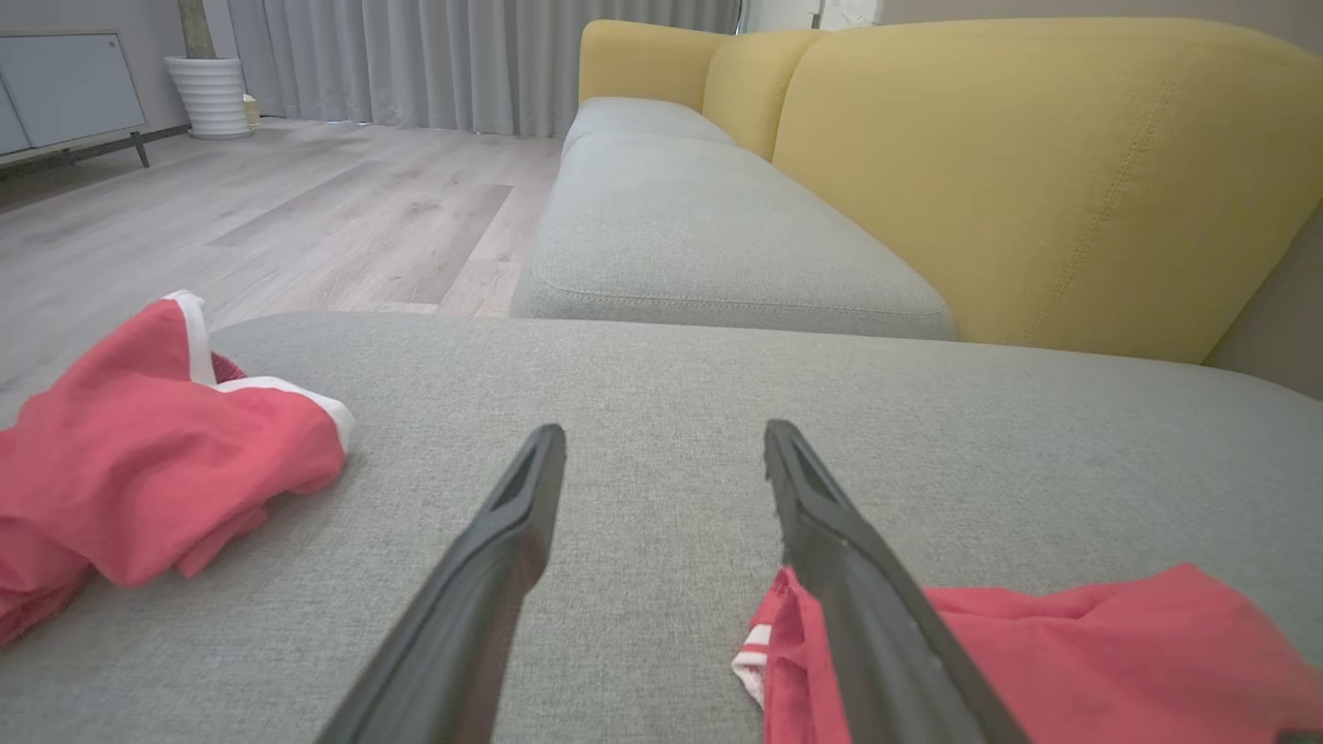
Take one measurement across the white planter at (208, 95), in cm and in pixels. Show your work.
Physical span ≈ 28.8 cm
Endpoints: (183, 100), (244, 90)
Apparent span = √((244 - 183)² + (100 - 90)²) = 62 px
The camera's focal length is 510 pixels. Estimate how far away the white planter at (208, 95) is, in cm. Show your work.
Depth = focal length × physical span / apparent span = 510 × 28.8 / 62 = 236.9 cm
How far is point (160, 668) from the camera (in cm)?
16.5
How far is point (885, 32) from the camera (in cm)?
100.2
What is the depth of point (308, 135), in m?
2.77
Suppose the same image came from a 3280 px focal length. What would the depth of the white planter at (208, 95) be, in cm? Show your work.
Depth = focal length × physical span / apparent span = 3280 × 28.8 / 62 = 1523.6 cm
